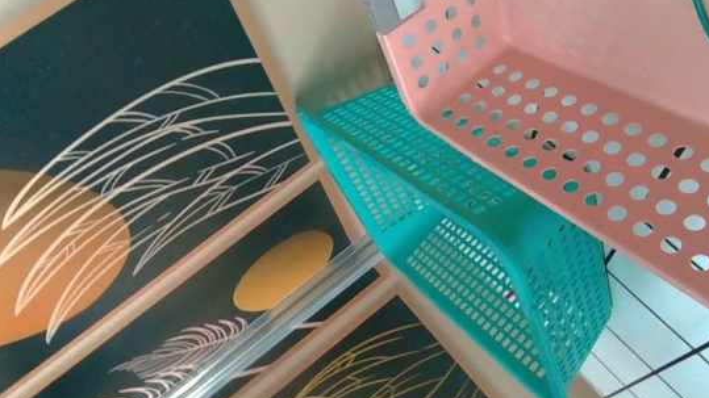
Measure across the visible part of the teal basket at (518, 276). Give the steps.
Actual size ≈ 34.0 cm
Edges: (333, 106), (593, 342)
Apparent size = √((593 − 333)² + (342 − 106)²) = 351 px
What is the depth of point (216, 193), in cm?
58.1
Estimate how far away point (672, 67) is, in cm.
25.2
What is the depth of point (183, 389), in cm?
84.5
